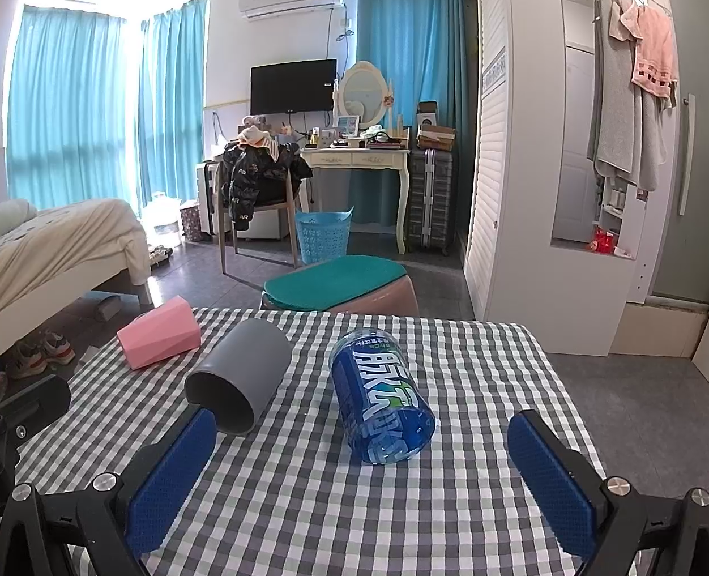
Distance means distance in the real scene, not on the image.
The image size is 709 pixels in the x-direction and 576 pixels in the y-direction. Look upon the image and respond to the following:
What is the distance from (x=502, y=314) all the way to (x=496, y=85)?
0.96 m

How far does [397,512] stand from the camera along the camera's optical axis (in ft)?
0.70

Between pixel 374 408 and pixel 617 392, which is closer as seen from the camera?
pixel 374 408

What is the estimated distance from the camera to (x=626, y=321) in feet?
3.74

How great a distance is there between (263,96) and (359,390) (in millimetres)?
2906

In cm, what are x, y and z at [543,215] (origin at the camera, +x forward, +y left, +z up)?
(105.1, -64.1, 25.6)

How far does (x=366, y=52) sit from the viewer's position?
89.34 inches

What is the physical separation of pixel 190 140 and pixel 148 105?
0.76 m

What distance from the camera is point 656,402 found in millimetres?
901

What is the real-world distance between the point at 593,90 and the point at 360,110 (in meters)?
1.84

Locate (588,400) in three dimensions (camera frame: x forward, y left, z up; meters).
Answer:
(0.979, -0.821, -0.386)

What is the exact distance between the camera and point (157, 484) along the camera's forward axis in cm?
6.4

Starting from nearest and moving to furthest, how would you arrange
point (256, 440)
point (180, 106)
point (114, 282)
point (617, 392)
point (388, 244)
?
point (256, 440) → point (617, 392) → point (114, 282) → point (388, 244) → point (180, 106)

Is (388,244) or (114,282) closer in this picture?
(114,282)

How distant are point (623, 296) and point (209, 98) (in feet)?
11.15

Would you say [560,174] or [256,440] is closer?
[256,440]

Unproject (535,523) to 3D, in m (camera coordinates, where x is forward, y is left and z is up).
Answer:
(0.189, -0.134, -0.173)

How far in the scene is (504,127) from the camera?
3.426ft

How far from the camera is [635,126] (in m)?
0.78

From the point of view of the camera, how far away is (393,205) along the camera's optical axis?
2.57m

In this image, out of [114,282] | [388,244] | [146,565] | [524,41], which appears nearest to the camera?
[146,565]

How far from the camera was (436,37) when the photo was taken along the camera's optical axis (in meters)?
2.10

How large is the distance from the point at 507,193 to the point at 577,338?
667mm
